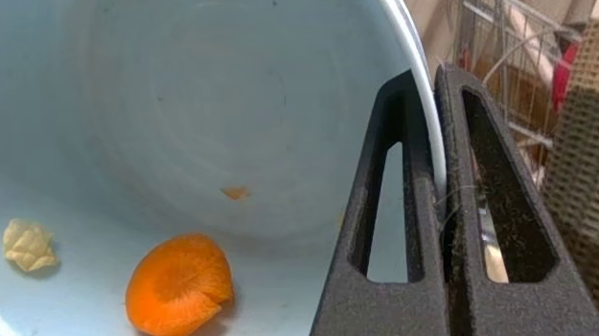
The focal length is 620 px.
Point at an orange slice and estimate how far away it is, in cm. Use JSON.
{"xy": [180, 284], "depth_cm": 14.9}
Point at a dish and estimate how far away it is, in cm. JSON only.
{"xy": [102, 54], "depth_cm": 16.2}
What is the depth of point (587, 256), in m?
0.556
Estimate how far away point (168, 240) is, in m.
0.156
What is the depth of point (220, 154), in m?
0.169
